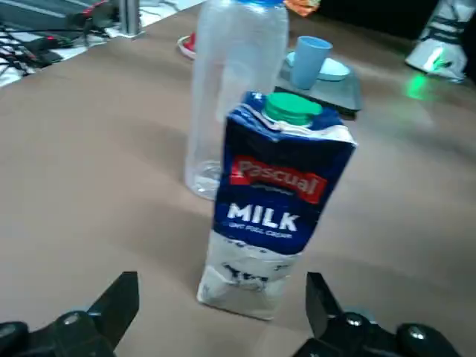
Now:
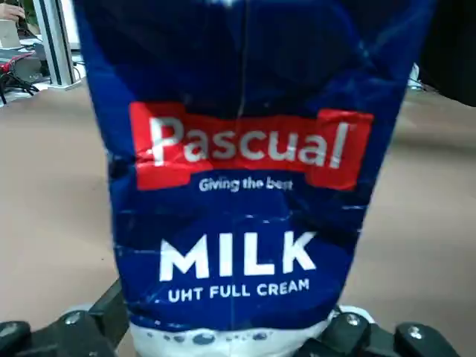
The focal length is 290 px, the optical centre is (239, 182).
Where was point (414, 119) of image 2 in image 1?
[433, 116]
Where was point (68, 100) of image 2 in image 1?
[136, 51]
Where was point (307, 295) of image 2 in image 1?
moved
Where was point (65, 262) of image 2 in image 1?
[146, 181]
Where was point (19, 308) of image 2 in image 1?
[125, 201]
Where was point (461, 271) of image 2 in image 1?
[405, 238]
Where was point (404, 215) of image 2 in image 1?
[382, 195]
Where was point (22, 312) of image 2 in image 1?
[127, 204]
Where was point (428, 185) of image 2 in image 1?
[414, 177]
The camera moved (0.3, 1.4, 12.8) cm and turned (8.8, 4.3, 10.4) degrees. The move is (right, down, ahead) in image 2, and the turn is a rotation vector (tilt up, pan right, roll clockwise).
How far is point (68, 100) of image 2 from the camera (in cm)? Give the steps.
Match in image 1: (136, 51)
Lens distortion: small
With the camera's turn undone = (136, 51) rotated by (-8.8, -4.3, -10.4) degrees = (99, 120)
Disparity in x = 99 − 68 = 31 px
Pixels from centre = 99 − 239 = -140 px
Depth = (focal length × move right − pixels from centre × move ahead) ÷ disparity = (290 × 0.3 − (-140) × 12.8) ÷ 31 = (87 − (-1792)) ÷ 31 = 1879 ÷ 31 = 60.6 cm
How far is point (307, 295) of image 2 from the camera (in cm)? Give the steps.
Match in image 1: it moved, so can't triangulate
Estimated depth ≈ 7.8 cm
